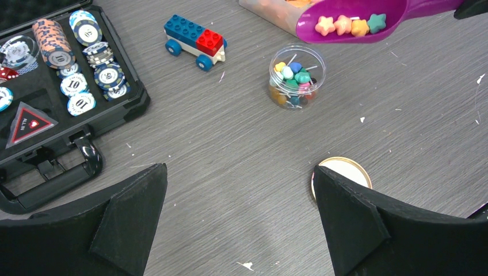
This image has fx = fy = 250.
Q: Determine the axial distance between the fingertips and the case near (33, 154). Use a full sentence.
A: The along-axis distance from the fingertips to the case near (33, 154) works out to 11.0 centimetres.
Q: Please identify which of the orange star candy near (324, 27) and the triangle is closest to the gripper fingertips. Use a full sentence.
A: Checking the orange star candy near (324, 27) against the triangle, the one nearer my gripper is the orange star candy.
Q: What is the forward (approach-axis) distance from the jaw tips to the purple scoop? Use a full sentence.
A: The gripper's remaining advance to be level with the purple scoop is 19.7 centimetres.
Q: can u tell if the purple scoop is left or right of gripper
Use a full sentence.
A: Relative to the end effector, the purple scoop falls on the right.
